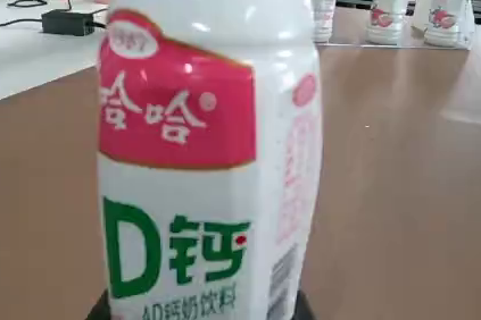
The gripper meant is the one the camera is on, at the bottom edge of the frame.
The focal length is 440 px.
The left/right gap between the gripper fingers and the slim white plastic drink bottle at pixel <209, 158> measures 0.2 inches right.
